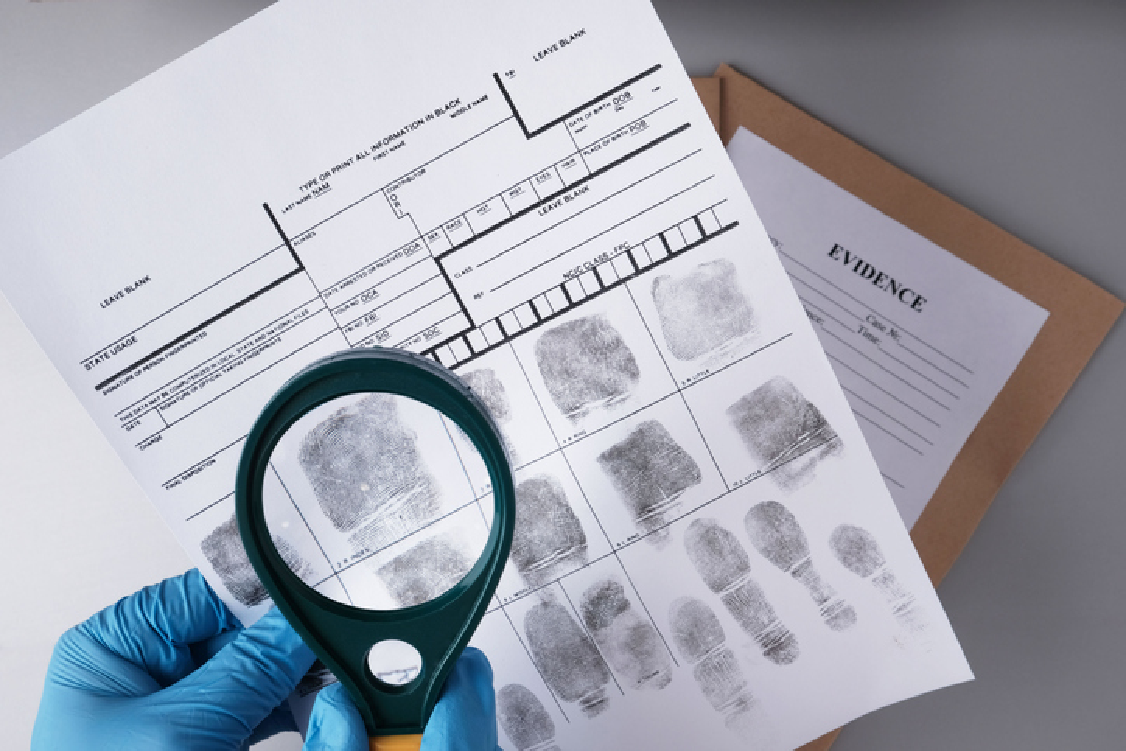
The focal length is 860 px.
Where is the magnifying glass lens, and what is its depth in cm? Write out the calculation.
Pixel: (378, 501)
Endpoints: (269, 464), (487, 538)
Size in the image = √((487 − 269)² + (538 − 464)²) = 230 px
Real size ≈ 6.2 cm
Depth = focal length × real size ÷ size in the image = 860 × 6.2 ÷ 230 = 23.2 cm
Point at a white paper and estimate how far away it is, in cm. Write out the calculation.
Pixel: (890, 317)
Endpoints: (744, 128), (968, 436)
Size in the image = √((968 − 744)² + (436 − 128)²) = 381 px
Real size ≈ 13.8 cm
Depth = focal length × real size ÷ size in the image = 860 × 13.8 ÷ 381 = 31.1 cm
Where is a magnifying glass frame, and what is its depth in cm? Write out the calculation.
Pixel: (350, 621)
Endpoints: (360, 350), (397, 733)
Size in the image = √((397 − 360)² + (733 − 350)²) = 385 px
Real size ≈ 9.5 cm
Depth = focal length × real size ÷ size in the image = 860 × 9.5 ÷ 385 = 21.2 cm
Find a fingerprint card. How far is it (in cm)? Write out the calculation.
Pixel: (772, 422)
Endpoints: (691, 386), (862, 451)
Size in the image = √((862 − 691)² + (451 − 386)²) = 183 px
Real size ≈ 5.5 cm
Depth = focal length × real size ÷ size in the image = 860 × 5.5 ÷ 183 = 25.8 cm
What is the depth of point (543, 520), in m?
0.262
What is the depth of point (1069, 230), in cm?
30.7
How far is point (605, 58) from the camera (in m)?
0.244
